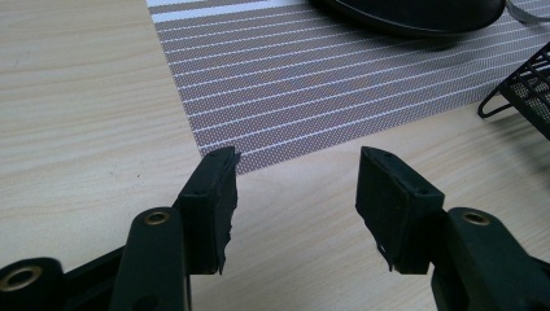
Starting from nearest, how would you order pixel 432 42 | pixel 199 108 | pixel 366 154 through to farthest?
pixel 366 154, pixel 199 108, pixel 432 42

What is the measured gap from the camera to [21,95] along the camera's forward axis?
0.175 m

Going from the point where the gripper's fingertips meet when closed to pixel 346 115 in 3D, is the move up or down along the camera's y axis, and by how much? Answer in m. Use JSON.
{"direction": "up", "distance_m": 0.035}

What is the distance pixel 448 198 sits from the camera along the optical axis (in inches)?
6.78

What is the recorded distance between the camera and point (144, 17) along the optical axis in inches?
8.94

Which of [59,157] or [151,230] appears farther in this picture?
[59,157]

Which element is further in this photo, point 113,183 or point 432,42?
point 432,42

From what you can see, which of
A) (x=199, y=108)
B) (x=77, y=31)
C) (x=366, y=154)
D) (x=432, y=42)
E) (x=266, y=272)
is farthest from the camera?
(x=432, y=42)

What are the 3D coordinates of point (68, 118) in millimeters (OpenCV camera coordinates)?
(-126, -23, 170)

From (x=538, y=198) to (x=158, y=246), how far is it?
0.230 metres

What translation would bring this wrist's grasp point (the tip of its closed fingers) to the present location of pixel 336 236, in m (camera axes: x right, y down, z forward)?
(0.024, 0.036, 0.038)

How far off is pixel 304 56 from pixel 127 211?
0.167m

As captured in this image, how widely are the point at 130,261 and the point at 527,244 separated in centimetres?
20.8

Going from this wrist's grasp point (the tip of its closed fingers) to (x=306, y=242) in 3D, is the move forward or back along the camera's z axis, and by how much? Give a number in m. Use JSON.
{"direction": "forward", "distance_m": 0.035}

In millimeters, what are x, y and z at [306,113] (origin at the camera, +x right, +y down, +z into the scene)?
(22, -29, 194)

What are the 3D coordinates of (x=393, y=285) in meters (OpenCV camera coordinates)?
(0.060, 0.066, 0.142)

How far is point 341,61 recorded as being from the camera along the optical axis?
8.91 inches

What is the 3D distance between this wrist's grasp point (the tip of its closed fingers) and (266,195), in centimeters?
5.1

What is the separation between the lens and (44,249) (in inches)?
5.21

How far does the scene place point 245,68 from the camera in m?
0.210

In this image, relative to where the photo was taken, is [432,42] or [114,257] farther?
[432,42]

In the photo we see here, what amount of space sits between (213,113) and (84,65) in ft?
0.322

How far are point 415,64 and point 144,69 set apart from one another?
0.215 meters

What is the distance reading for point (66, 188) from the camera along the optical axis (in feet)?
0.486

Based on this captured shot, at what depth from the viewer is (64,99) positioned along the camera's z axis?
6.97 inches

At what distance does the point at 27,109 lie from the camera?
0.558ft

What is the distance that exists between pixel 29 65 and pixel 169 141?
0.115m
